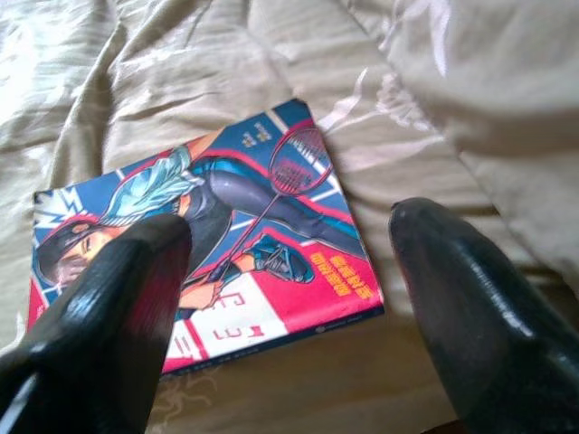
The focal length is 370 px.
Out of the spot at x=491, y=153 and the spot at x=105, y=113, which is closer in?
spot at x=491, y=153
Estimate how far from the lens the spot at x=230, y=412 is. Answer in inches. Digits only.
7.9
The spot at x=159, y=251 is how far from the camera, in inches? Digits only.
2.9
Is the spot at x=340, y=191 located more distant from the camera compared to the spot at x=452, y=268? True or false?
true
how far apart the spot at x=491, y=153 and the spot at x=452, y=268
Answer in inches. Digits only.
5.8
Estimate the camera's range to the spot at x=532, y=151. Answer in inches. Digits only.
6.6
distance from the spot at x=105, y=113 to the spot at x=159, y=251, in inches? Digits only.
11.2
